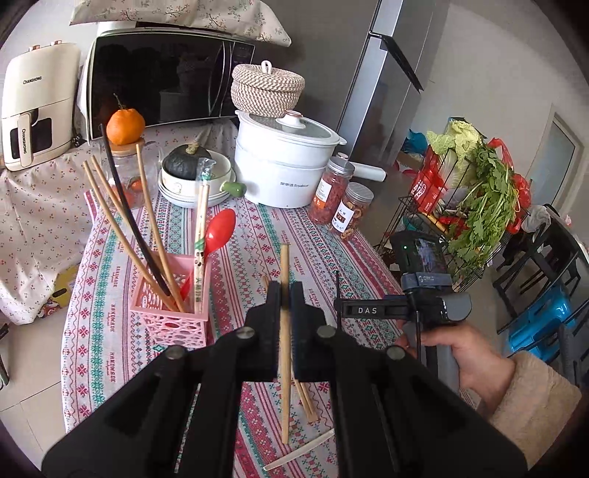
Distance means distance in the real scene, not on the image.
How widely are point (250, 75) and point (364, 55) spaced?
0.37m

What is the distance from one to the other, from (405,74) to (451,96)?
2.14 metres

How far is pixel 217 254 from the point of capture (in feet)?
1.21

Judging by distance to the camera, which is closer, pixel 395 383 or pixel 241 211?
pixel 395 383

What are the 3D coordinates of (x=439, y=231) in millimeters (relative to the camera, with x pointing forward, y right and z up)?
(456, 376, 1)

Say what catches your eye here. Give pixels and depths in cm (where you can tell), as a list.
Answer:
- wooden chopstick (284,331)
- pink basket (169,320): 18.7 cm

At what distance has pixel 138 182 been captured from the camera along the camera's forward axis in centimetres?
41.1

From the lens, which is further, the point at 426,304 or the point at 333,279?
the point at 333,279

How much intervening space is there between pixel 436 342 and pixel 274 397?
191mm

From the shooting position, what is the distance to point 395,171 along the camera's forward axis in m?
2.32

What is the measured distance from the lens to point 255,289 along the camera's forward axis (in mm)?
339

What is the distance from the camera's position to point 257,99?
414 mm

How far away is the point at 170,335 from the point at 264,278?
177 mm

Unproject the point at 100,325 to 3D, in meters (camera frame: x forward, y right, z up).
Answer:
(0.208, -0.247, -0.126)

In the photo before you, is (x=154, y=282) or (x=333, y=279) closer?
(x=154, y=282)

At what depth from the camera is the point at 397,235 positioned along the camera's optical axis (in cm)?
23.6

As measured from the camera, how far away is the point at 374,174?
59.2 centimetres

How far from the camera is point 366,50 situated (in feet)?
1.52
